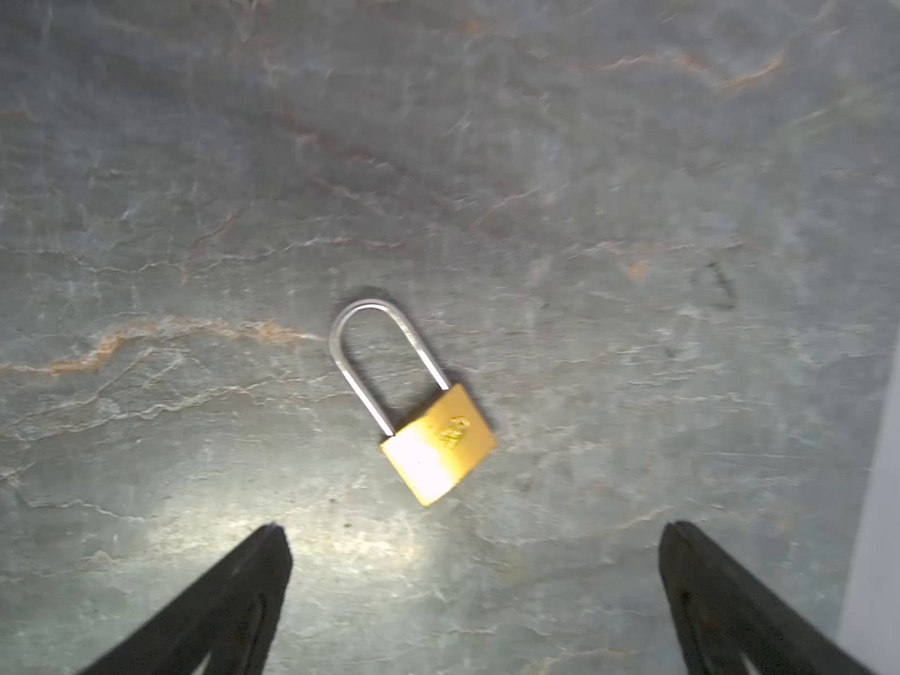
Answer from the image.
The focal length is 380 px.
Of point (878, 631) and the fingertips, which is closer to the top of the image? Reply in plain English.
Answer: The fingertips are closer to the top edge than point (878, 631).
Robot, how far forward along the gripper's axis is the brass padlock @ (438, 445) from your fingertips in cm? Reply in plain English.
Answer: That'd be 10.9 centimeters.
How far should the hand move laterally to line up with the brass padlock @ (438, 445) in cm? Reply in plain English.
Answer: Around 1.4 centimeters to the left.
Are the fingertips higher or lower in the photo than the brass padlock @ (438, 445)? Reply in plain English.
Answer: The fingertips are lower in the photo.
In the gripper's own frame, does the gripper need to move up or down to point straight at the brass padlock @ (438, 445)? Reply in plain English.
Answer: It's down in the gripper's frame.
